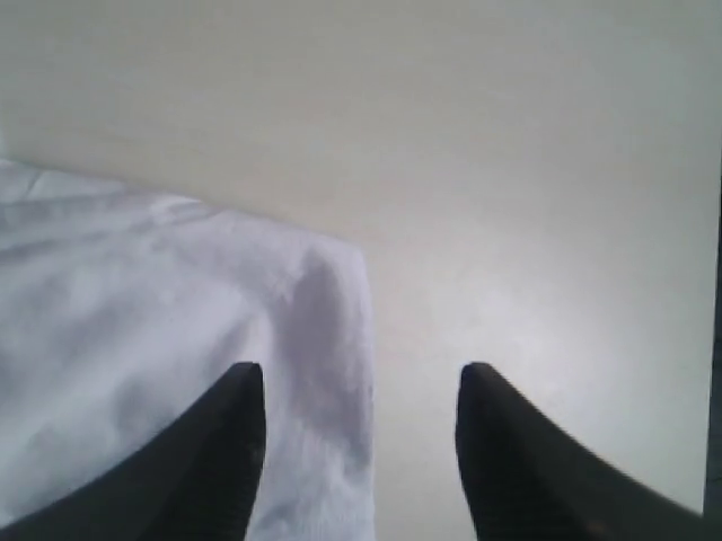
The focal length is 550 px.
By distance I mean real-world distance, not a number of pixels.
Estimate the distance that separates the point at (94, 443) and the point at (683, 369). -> Close to 37.3 centimetres.
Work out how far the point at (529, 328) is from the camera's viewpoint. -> 29.6 centimetres or so.
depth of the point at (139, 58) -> Its depth is about 17.9 centimetres.
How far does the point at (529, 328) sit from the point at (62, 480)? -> I get 22.1 centimetres.
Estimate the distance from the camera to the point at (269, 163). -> Looks like 20.6 centimetres.
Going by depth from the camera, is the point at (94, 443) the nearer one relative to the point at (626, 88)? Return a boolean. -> True
